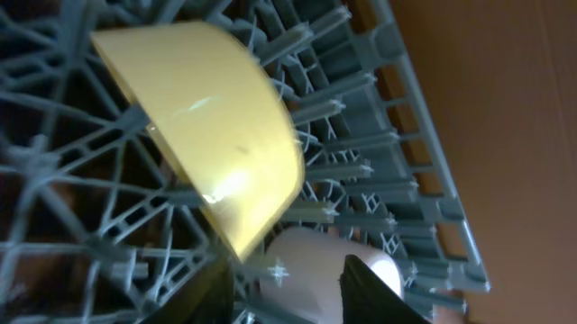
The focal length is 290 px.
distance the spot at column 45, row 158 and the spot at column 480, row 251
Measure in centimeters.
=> About 58.0 cm.
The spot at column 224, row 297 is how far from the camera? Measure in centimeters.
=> About 8.4 cm.
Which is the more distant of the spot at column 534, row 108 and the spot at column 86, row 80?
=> The spot at column 534, row 108.
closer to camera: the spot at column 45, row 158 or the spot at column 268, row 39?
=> The spot at column 45, row 158.
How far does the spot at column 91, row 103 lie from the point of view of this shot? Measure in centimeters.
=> About 16.7 cm.
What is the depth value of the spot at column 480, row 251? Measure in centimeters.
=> About 48.3 cm.
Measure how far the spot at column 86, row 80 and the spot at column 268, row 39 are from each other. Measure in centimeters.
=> About 16.3 cm.
